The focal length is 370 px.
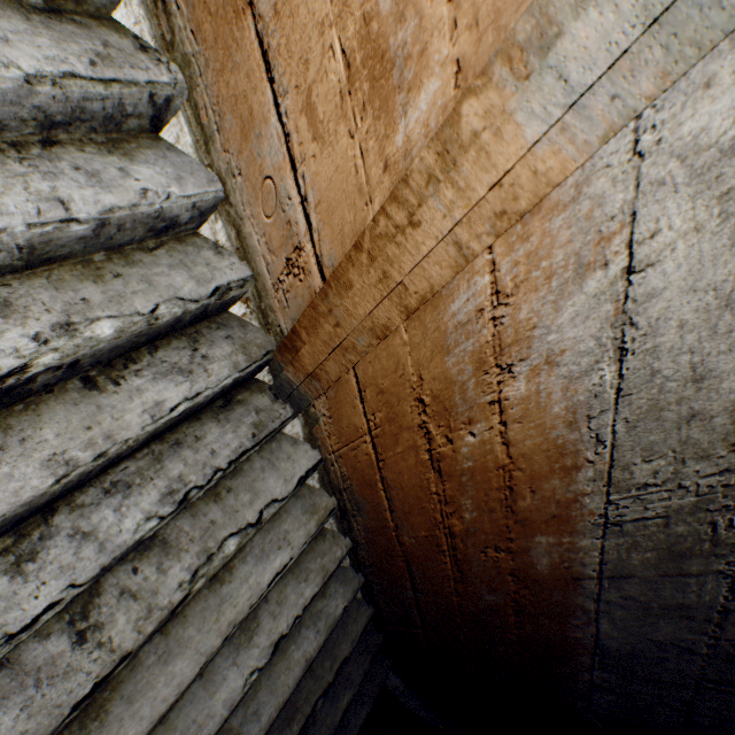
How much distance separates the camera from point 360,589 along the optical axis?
2.22m

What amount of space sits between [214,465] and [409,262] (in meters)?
1.01

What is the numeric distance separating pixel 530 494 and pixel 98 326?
1.38 metres

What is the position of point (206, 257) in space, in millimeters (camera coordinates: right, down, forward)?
(-578, -393, 1316)

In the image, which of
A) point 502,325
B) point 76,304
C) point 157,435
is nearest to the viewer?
point 502,325

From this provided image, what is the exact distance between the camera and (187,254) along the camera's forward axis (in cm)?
128

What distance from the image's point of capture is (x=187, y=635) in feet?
4.41

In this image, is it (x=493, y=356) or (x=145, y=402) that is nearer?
(x=493, y=356)

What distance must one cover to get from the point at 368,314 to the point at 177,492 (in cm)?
89

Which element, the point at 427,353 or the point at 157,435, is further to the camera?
the point at 157,435

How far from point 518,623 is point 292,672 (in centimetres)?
109

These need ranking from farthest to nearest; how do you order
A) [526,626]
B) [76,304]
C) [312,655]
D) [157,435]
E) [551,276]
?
1. [312,655]
2. [526,626]
3. [157,435]
4. [76,304]
5. [551,276]

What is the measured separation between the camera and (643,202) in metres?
0.68

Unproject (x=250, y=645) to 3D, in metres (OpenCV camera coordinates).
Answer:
(-0.50, 1.19, 1.58)

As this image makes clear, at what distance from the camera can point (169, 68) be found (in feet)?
3.68

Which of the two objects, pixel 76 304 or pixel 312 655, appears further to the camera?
pixel 312 655

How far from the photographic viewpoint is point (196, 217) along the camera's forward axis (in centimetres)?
128

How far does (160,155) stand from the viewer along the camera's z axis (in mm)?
1181

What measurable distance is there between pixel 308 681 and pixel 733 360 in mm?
2298

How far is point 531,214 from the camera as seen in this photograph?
796mm

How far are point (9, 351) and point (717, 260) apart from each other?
5.01ft

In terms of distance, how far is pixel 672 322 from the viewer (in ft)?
2.45

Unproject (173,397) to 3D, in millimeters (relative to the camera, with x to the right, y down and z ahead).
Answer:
(-642, 101, 1220)
